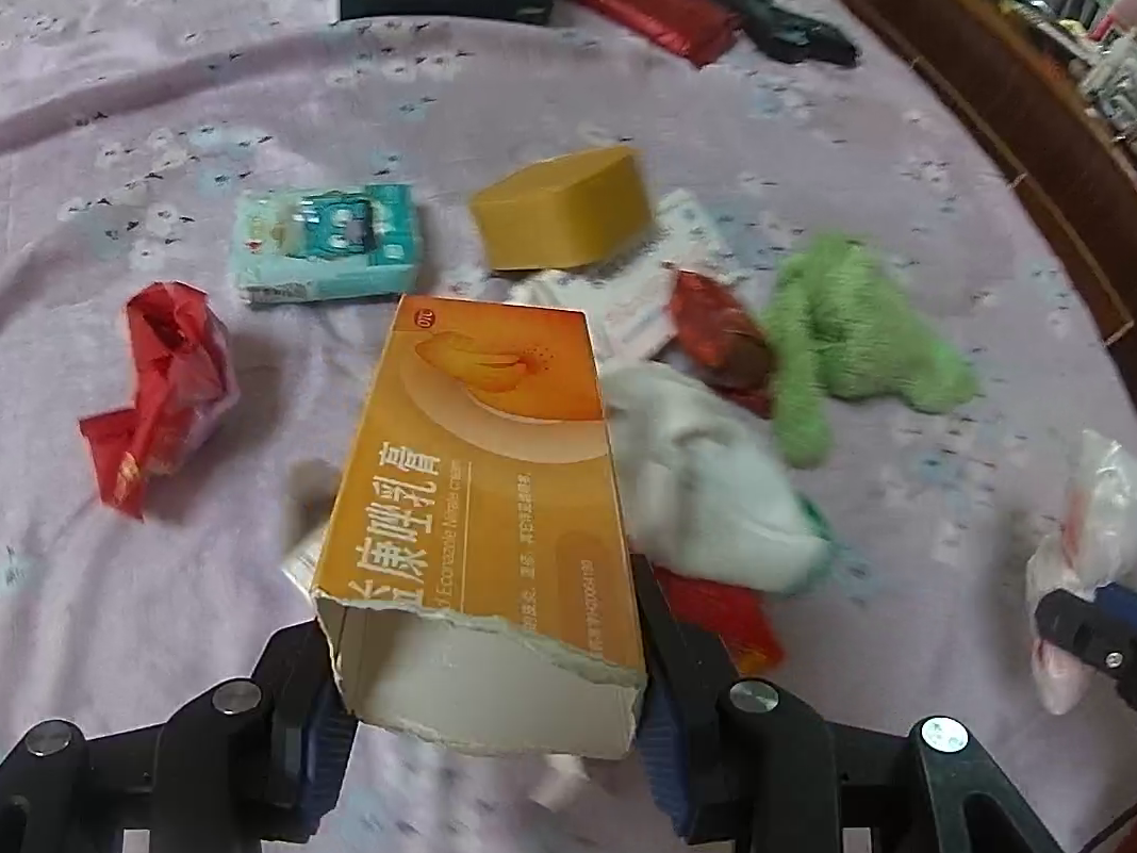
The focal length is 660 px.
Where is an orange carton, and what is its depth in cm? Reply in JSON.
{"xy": [480, 504], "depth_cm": 9.7}
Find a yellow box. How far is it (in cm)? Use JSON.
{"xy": [565, 211], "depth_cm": 23.9}
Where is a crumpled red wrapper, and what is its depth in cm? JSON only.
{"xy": [166, 387], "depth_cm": 19.6}
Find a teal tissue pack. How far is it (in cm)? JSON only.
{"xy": [331, 243], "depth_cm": 26.3}
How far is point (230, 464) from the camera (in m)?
0.228
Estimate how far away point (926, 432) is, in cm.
28.1
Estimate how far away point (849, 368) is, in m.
0.251
